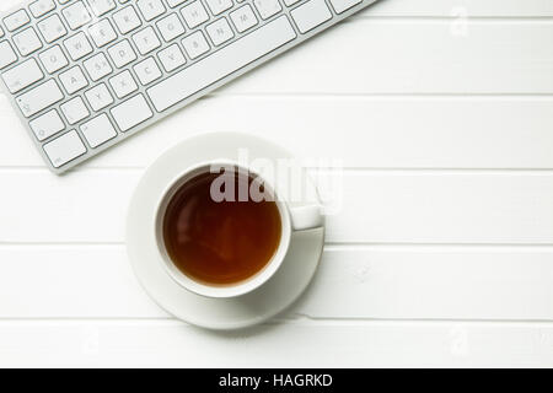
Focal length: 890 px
1. depth from camera for the cup of tea near (226, 229)
Tell me briefly.
Looks like 612 millimetres.
2. Edge to edge, how wide is the cup of tea near (226, 229)? Tell me briefly.
92 millimetres wide.
3. Does the white ceramic cup near (272, 265) measure less than 200 millimetres from side to side?
yes
4. how wide would u say the white saucer near (176, 292) is
Tell me briefly.
135 millimetres
5. From end to end, how long is the keyboard key near (221, 64)? Tell me briefly.
I make the keyboard key near (221, 64) about 112 millimetres.
